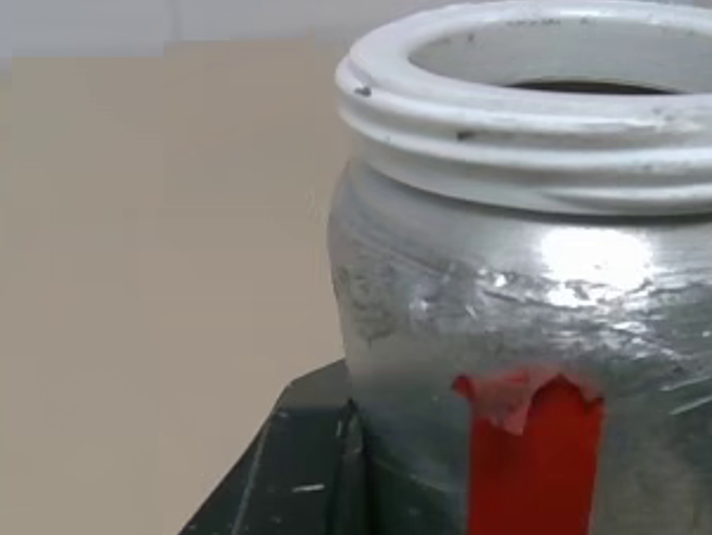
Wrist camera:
### From the viewpoint of this shot, is the surface at (549,150) under 40 mm away?
No.

### depth of the surface at (497,202)
A rough figure will do.
62 mm.

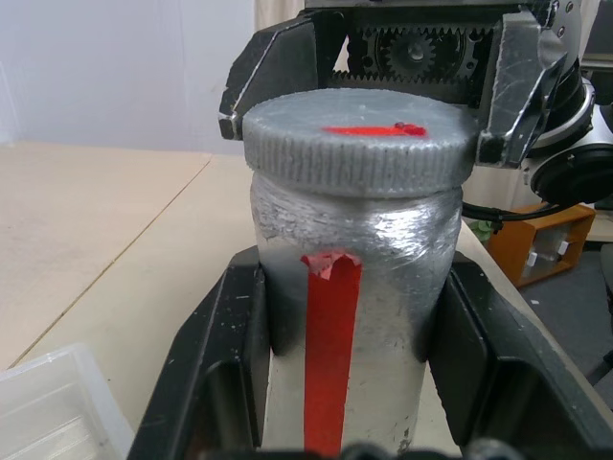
### From the viewpoint of this shot, is the surface at (316,286) under 90 mm away?
Yes.

### depth of the surface at (354,391)
A rough figure will do.
80 mm.

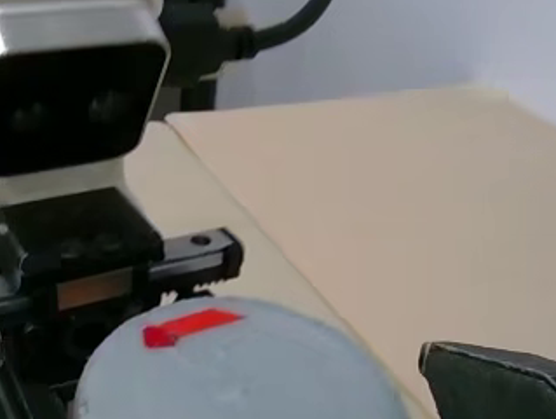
### From the viewpoint of this shot, is the surface at (236,185) under 400 mm away?
No.

### depth of the surface at (194,261)
A rough figure will do.
173 mm.

